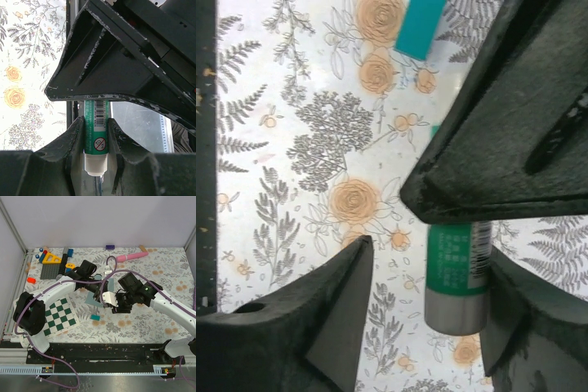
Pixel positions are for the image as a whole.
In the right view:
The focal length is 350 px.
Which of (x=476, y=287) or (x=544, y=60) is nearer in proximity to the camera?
(x=544, y=60)

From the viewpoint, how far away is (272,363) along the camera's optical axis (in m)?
0.057

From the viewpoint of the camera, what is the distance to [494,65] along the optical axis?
2.90 inches

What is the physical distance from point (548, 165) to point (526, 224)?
281 millimetres

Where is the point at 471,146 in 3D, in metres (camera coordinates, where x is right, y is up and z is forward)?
(0.019, 0.012, 0.083)

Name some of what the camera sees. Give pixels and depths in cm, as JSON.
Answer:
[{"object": "glue stick", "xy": [456, 273], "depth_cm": 9.7}]

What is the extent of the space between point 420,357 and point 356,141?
9.10 inches

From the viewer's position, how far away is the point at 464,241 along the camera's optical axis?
95 mm

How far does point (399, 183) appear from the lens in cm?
30.8

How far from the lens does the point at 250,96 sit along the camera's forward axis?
0.275 meters

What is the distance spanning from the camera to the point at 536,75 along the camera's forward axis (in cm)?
7.1

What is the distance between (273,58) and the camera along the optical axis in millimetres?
269

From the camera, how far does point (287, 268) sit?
1.042ft

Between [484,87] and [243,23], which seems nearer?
[484,87]

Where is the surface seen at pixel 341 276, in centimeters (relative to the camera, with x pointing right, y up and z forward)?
(-1.4, -2.3, 10.0)

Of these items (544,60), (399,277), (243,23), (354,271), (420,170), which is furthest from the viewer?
(399,277)

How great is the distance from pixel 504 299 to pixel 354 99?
0.750ft

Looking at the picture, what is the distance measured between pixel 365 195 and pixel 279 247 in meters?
0.087
